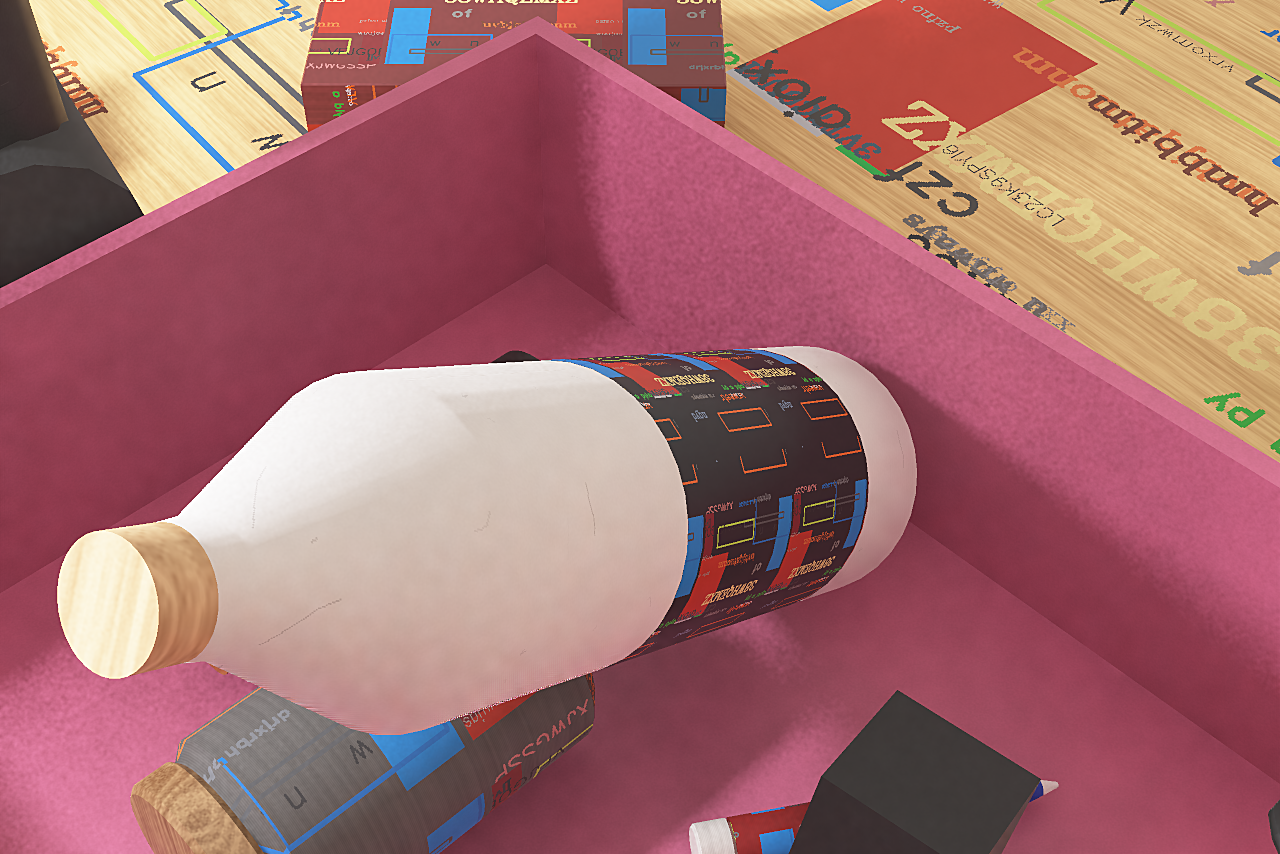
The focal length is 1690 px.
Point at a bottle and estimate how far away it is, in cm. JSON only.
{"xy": [502, 528], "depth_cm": 38.1}
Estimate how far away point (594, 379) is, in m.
0.45
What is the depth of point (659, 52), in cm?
74.0
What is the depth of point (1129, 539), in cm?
55.3
